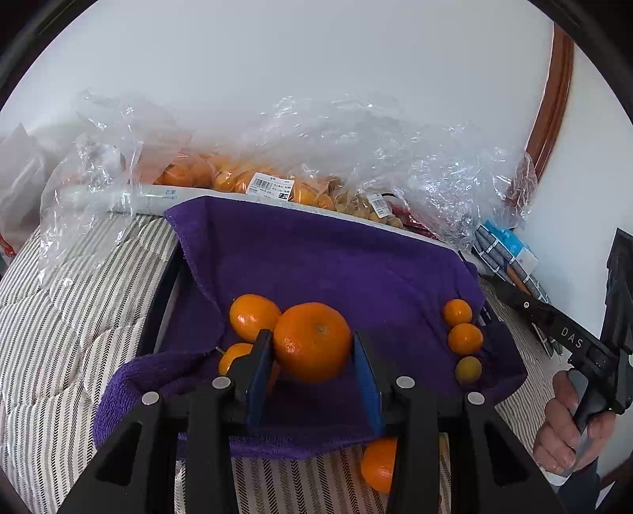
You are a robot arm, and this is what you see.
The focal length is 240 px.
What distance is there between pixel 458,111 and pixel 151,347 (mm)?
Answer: around 528 mm
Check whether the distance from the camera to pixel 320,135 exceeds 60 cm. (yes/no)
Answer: no
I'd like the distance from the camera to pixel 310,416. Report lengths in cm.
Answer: around 13.1 cm
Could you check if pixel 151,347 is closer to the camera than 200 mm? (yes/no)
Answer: yes
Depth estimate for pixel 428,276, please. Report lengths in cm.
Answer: around 28.3 cm
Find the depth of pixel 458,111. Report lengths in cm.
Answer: around 30.8 cm
